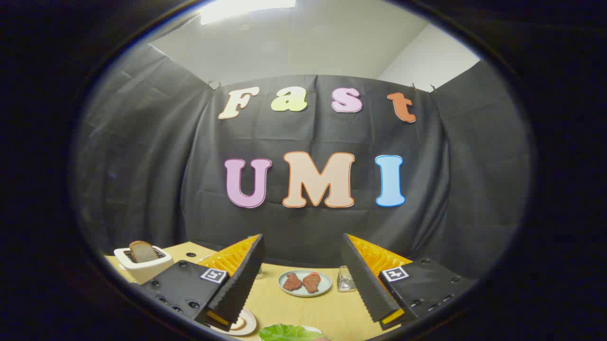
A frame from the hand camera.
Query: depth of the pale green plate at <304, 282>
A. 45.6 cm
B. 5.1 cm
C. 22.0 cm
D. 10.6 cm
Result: A
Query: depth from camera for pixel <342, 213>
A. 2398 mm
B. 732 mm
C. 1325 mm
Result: B
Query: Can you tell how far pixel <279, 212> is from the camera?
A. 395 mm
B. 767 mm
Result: B
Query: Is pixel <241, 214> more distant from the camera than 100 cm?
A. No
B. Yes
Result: A
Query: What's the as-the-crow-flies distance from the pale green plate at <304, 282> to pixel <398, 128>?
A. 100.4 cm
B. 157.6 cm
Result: A
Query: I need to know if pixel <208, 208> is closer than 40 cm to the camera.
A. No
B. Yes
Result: A
